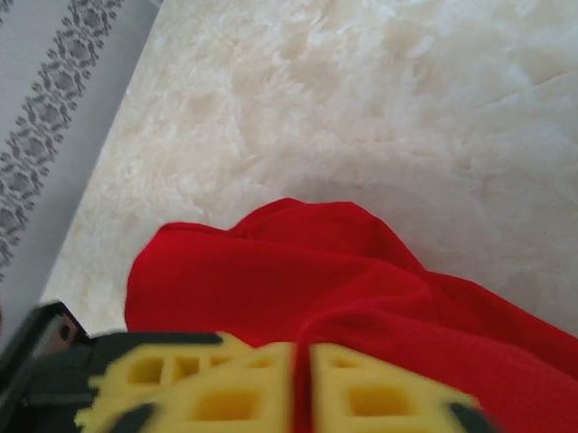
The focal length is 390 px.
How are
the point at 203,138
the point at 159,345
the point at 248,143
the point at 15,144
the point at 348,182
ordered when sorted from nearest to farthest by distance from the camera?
1. the point at 159,345
2. the point at 348,182
3. the point at 248,143
4. the point at 203,138
5. the point at 15,144

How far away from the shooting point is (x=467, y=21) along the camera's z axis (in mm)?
317

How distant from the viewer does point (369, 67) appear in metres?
0.363

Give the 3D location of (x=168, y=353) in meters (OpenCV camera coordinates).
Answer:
(-0.038, 0.044, 0.126)

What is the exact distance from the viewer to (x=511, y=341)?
0.705ft

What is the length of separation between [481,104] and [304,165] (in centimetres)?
15.9

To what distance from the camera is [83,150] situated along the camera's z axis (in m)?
0.683

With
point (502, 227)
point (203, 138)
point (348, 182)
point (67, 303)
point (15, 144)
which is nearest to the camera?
point (502, 227)

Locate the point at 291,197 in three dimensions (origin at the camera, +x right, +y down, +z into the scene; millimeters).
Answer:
(3, -18, 372)

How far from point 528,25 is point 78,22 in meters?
0.664

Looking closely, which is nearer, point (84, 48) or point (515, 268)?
point (515, 268)

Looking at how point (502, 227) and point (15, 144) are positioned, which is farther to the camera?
point (15, 144)

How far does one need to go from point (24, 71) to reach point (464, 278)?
678 mm

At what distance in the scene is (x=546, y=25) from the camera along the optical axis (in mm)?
278

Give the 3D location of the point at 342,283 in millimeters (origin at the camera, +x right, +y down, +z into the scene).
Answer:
(34, 43, 248)

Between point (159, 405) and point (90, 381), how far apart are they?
0.066 meters

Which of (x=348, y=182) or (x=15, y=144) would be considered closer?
(x=348, y=182)

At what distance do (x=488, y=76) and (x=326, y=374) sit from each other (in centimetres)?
29.6

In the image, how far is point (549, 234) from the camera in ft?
0.783

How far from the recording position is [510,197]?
25.8 cm

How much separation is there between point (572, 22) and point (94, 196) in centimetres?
61.1

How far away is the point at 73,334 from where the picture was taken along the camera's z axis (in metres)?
0.156

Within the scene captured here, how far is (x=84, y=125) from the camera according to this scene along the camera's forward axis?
2.224ft
